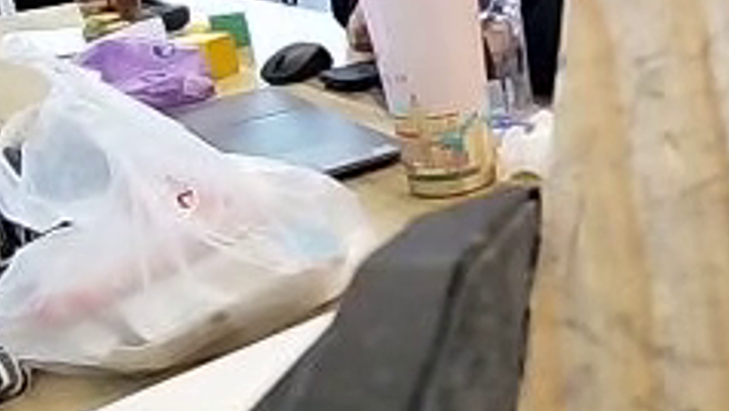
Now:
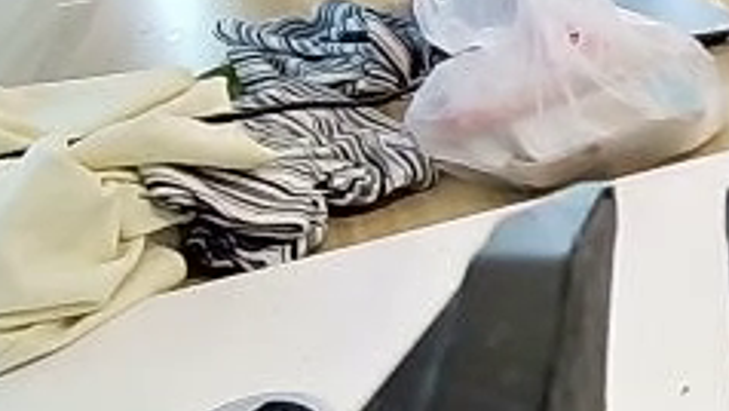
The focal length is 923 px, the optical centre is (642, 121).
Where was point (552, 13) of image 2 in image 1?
[156, 176]
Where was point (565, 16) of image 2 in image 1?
[172, 176]
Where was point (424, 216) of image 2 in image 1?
out of view
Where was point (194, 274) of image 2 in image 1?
out of view
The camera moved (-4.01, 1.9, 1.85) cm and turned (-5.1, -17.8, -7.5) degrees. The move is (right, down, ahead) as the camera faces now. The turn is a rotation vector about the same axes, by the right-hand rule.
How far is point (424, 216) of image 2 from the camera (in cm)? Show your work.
In image 1: out of view, so can't triangulate
Estimated depth ≈ 47.1 cm
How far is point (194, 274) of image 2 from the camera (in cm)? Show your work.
In image 1: out of view, so can't triangulate
Estimated depth ≈ 42.4 cm
